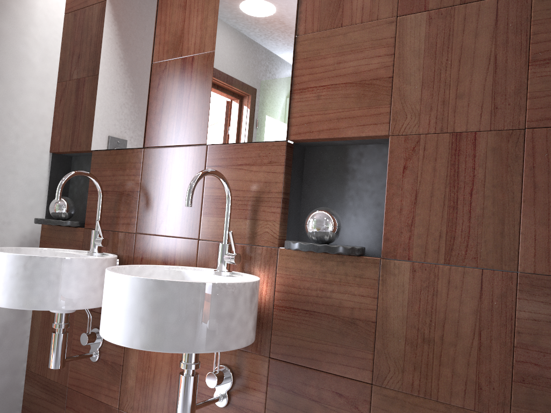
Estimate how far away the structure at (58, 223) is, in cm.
202.2
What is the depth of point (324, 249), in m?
1.305
